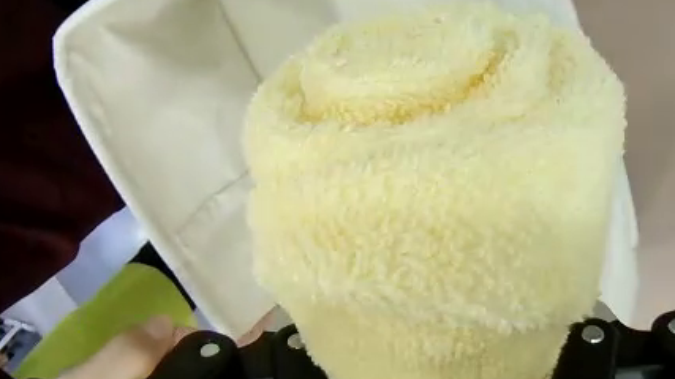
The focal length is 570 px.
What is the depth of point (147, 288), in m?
1.526
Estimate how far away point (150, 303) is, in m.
1.487
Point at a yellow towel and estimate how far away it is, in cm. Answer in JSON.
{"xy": [433, 150], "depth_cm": 8.8}
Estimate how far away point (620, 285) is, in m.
0.263
